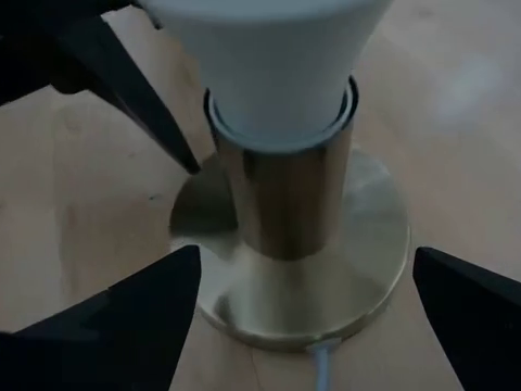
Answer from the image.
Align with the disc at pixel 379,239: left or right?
From what I can see, right.

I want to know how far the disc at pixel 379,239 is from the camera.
It's about 0.150 metres away.

